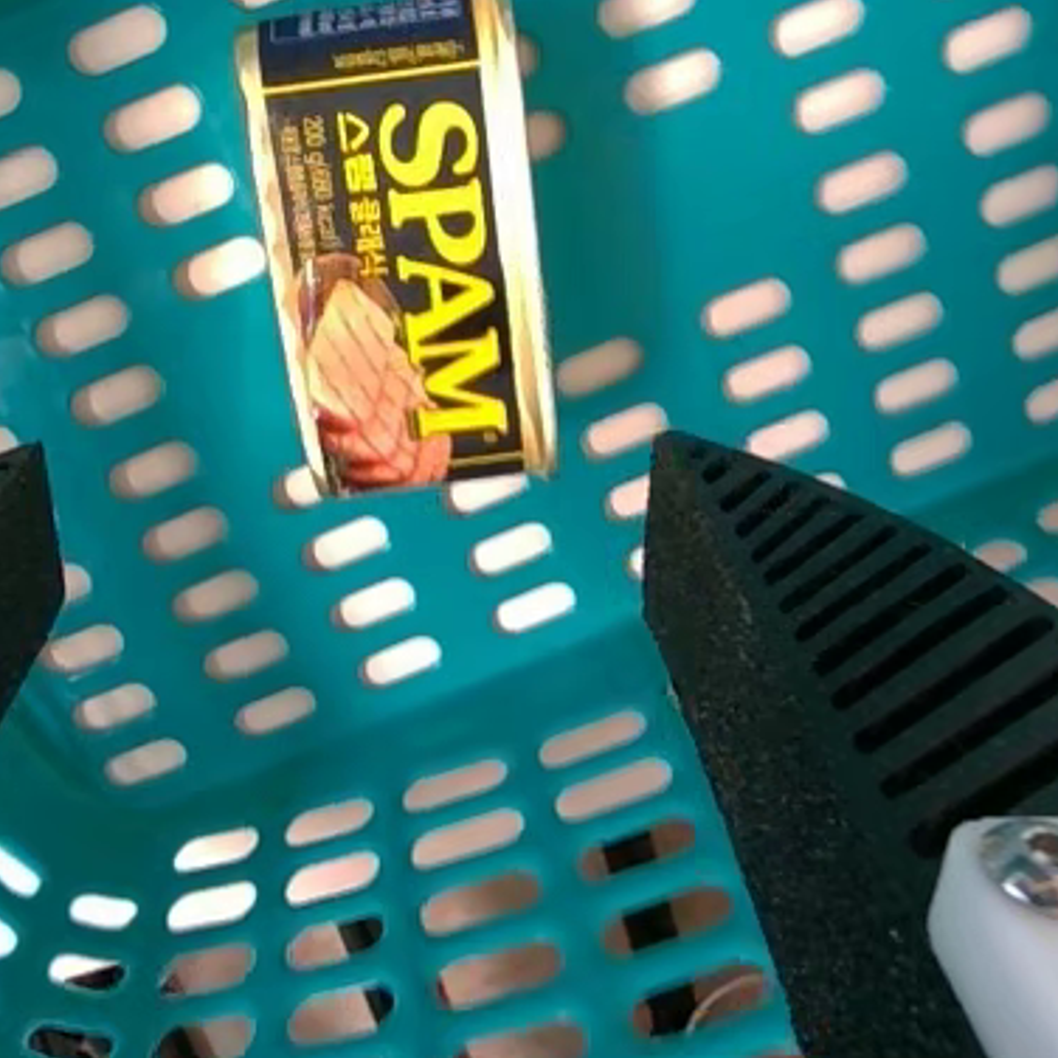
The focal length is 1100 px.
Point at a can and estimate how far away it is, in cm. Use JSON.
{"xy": [384, 111], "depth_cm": 19.7}
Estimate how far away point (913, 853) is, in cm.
7.5
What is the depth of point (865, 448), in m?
0.278
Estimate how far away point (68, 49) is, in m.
0.240
